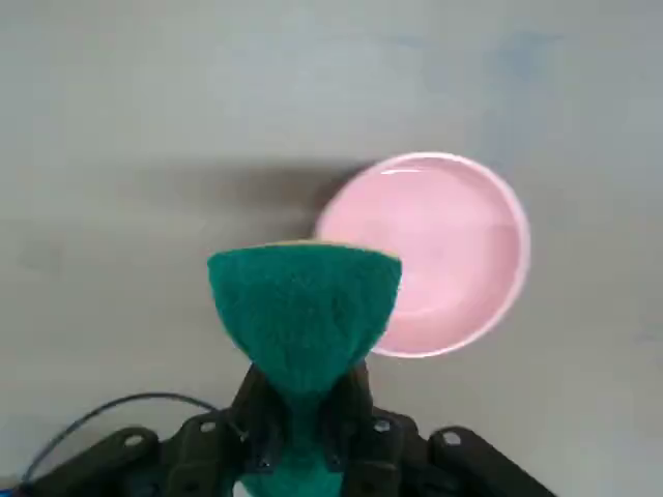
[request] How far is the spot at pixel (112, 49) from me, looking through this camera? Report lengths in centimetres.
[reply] 25.0
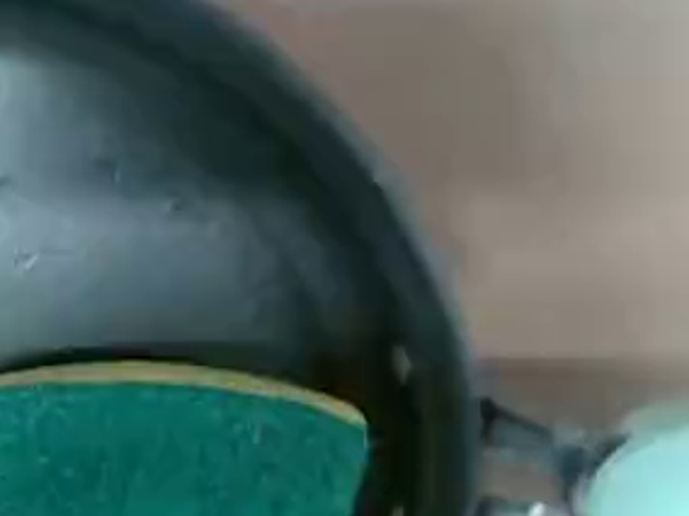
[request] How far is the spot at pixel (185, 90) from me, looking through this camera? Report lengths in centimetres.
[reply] 13.7
